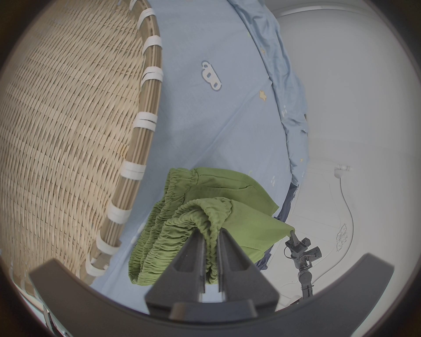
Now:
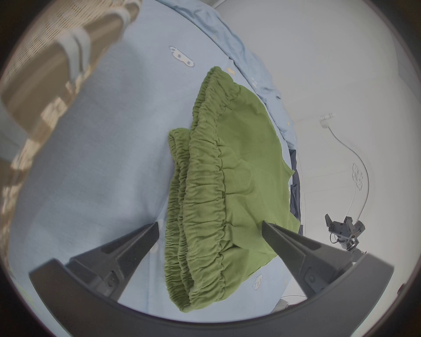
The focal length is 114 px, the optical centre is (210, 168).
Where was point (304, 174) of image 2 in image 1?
[295, 210]
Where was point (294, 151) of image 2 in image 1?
[295, 186]
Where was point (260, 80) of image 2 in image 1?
[291, 111]
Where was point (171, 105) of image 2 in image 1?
[176, 136]
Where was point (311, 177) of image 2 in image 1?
[301, 216]
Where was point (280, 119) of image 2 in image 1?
[295, 153]
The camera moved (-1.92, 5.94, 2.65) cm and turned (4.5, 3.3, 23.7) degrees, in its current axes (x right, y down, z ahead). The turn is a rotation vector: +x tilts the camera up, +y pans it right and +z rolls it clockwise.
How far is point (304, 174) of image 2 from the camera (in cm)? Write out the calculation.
In image 1: (295, 210)
Lens distortion: too large to triangulate
Depth ≈ 87.0 cm
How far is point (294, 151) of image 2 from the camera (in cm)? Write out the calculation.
In image 1: (295, 186)
Lens distortion: too large to triangulate
Depth ≈ 64.8 cm
